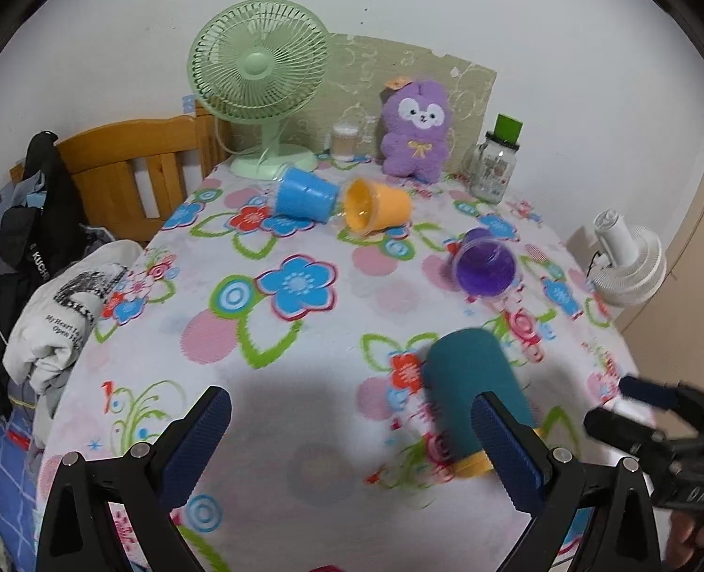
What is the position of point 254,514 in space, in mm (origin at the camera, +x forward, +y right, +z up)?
(138, -64, -149)

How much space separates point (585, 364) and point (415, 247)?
0.273 metres

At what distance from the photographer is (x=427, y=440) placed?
193 millimetres

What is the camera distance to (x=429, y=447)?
18.9 cm

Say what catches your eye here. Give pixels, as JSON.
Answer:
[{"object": "dark jacket", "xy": [41, 242]}]

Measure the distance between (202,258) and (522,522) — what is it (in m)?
0.415

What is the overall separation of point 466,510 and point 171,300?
32.8 centimetres

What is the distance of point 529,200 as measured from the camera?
67.0 cm

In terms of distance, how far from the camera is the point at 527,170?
2.003 ft

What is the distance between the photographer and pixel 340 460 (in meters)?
0.176

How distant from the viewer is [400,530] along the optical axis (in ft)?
0.461

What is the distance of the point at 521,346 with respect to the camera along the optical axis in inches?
10.65

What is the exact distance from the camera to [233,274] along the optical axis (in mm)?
295

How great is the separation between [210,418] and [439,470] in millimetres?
170

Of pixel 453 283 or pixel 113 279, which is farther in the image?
pixel 113 279

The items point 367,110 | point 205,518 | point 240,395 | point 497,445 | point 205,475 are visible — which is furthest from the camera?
point 367,110

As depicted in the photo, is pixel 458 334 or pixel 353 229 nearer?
pixel 458 334

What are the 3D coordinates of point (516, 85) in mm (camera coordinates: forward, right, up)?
(464, 374, 467)
